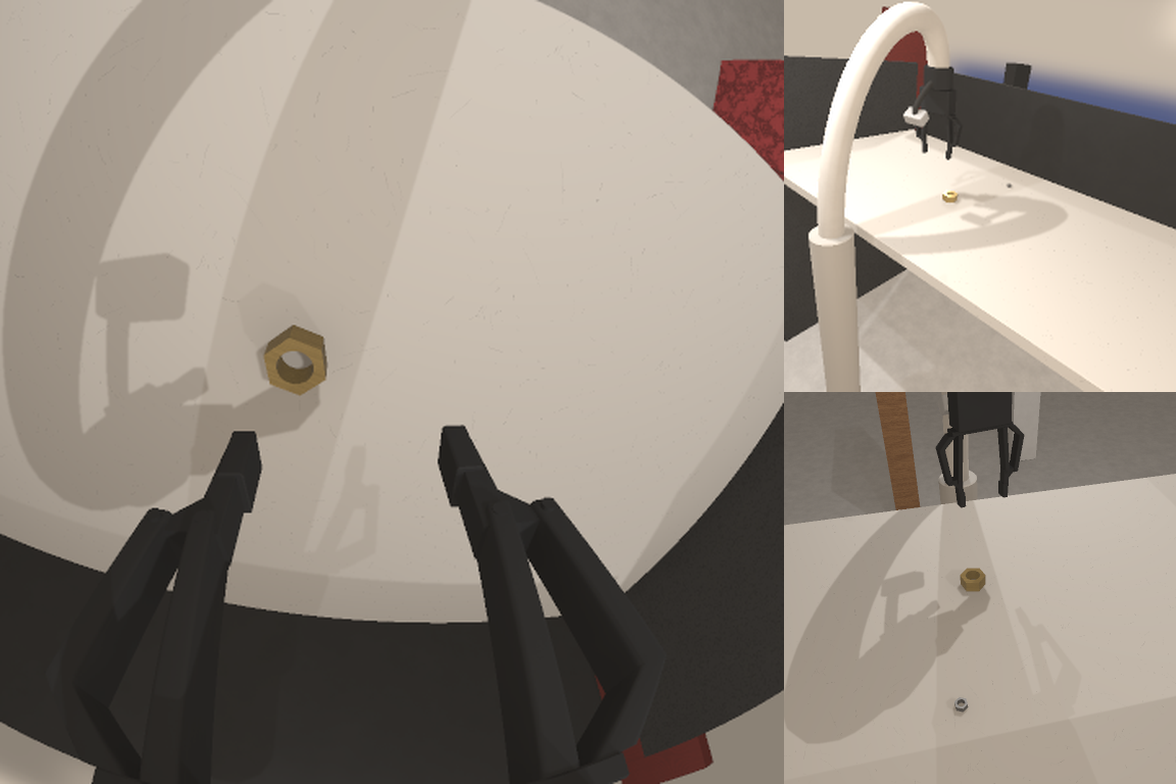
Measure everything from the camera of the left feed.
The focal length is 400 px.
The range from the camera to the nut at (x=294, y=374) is 273 mm.
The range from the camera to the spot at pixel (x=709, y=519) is 454 mm.
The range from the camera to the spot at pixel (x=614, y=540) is 460 mm.
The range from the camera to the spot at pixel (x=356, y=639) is 577 mm.
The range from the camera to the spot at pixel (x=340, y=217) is 226 mm.
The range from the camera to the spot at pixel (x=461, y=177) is 217 mm.
